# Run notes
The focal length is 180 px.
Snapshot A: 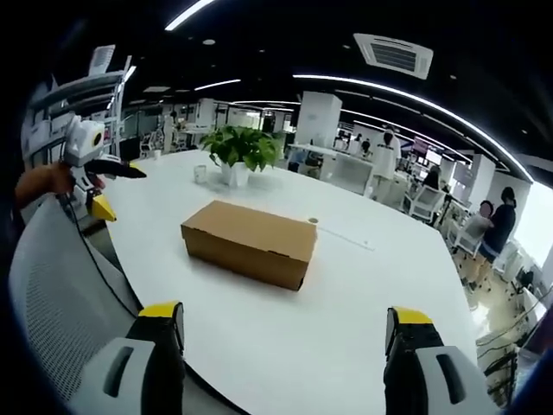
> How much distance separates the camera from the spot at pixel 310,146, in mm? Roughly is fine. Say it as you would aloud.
three thousand nine hundred fifty-eight millimetres
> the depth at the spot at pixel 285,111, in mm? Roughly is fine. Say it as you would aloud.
five thousand two hundred forty-three millimetres
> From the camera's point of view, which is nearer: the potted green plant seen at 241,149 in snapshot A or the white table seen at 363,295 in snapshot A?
the white table
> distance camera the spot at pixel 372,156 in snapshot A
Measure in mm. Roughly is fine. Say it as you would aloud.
two thousand five hundred fifty-one millimetres
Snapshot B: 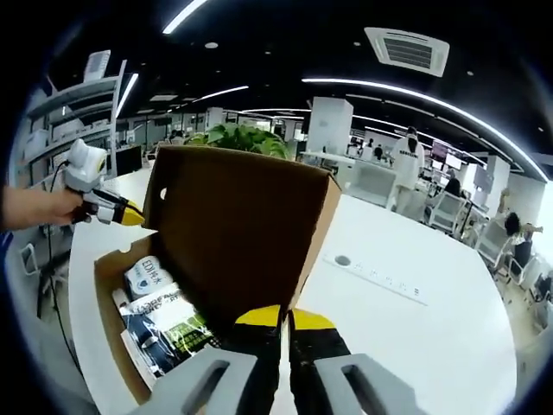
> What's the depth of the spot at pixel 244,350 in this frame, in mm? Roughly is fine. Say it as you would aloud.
sixty-one millimetres
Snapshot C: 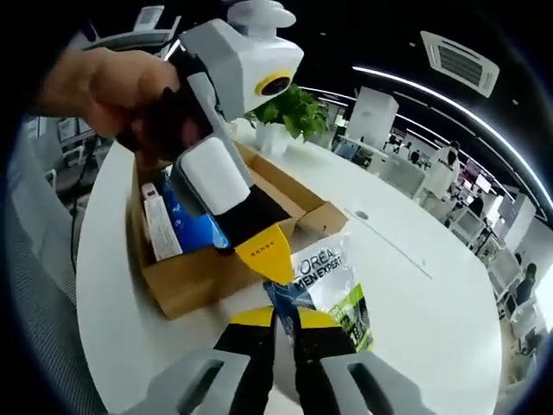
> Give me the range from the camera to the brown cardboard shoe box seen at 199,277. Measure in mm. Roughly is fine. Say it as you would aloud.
one hundred thirty-six millimetres
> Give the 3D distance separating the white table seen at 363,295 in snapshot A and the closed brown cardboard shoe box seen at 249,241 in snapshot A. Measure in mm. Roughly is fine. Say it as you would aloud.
two hundred ninety-nine millimetres
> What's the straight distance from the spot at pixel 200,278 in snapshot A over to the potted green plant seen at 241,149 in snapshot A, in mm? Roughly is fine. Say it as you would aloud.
six hundred one millimetres
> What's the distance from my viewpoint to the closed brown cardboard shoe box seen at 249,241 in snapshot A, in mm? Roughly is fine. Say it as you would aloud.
three hundred sixty-three millimetres
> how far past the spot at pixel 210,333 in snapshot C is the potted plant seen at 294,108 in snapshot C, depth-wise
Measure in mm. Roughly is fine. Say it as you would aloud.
four hundred eight millimetres
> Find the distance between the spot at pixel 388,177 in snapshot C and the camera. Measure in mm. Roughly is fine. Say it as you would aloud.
one thousand six hundred fifteen millimetres
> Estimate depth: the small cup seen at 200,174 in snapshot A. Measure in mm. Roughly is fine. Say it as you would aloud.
eight hundred forty-six millimetres
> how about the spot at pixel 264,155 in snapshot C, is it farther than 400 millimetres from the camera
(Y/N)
Y
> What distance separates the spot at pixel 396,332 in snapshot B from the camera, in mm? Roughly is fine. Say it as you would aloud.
two hundred forty-two millimetres
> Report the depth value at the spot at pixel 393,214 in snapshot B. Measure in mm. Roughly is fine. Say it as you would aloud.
eight hundred three millimetres
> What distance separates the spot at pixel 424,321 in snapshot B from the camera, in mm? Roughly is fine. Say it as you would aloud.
two hundred fifty-four millimetres
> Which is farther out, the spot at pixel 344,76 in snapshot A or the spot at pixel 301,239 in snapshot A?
the spot at pixel 344,76 in snapshot A
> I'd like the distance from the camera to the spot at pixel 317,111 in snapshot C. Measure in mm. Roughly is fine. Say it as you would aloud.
five hundred eighty-eight millimetres
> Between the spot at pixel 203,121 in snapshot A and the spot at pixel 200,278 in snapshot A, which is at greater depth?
the spot at pixel 203,121 in snapshot A
